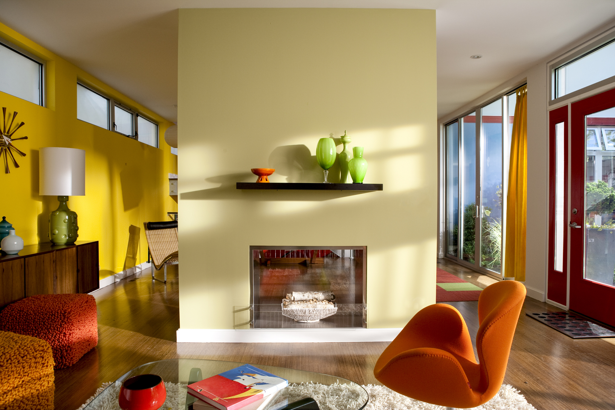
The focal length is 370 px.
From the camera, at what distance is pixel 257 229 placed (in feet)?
9.68

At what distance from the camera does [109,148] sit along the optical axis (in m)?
4.98

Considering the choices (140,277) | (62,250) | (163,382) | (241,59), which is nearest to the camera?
(163,382)

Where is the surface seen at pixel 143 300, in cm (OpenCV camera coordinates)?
(-181, 106, 409)

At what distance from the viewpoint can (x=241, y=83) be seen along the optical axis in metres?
2.92

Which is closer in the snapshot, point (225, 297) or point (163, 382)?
point (163, 382)

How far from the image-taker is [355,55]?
295cm

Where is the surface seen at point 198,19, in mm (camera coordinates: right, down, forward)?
(-850, -1451, 2895)

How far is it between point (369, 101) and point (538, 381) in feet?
7.32

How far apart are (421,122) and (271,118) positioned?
1.20 meters

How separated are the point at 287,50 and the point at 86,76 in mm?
2925

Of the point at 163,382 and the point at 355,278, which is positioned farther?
the point at 355,278

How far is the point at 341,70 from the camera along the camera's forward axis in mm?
2947

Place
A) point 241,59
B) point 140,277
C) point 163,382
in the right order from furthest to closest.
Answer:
point 140,277 → point 241,59 → point 163,382

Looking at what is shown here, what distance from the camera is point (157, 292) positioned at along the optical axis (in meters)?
4.49

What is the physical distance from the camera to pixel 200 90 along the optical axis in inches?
115

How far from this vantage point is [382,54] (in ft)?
9.66

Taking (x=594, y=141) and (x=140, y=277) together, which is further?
(x=140, y=277)

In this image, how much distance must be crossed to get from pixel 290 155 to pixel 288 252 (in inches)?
30.6

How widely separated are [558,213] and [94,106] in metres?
5.60

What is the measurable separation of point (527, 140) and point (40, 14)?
4990mm

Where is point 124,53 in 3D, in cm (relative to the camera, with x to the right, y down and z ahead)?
(-189, -157, 382)

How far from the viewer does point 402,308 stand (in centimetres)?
297
